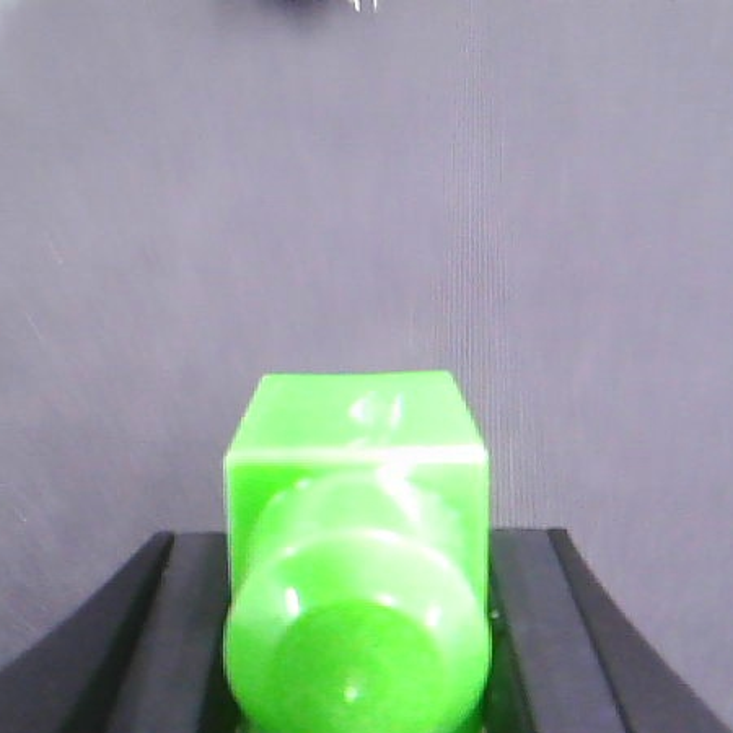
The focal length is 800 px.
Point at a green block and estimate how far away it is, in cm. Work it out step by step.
Position in the image: (359, 647)
Edges: (232, 576), (486, 576)
Span in pixels = 486 - 232 = 254 px
True span ≈ 2.9 cm
Distance from the camera = focal length · true span / span in pixels = 800 · 2.9 / 254 = 9.1 cm
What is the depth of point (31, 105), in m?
0.433
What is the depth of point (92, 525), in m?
0.306
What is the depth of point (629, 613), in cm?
29.4
